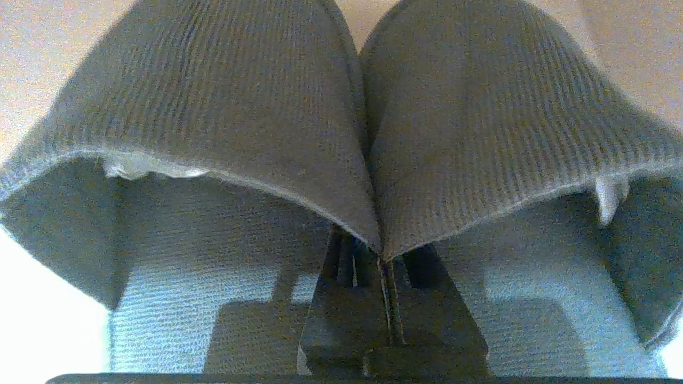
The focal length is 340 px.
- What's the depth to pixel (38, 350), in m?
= 0.151
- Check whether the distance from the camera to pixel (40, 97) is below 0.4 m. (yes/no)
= yes
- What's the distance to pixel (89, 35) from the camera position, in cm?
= 19.4
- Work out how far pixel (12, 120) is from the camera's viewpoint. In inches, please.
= 7.2
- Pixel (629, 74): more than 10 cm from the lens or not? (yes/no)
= yes
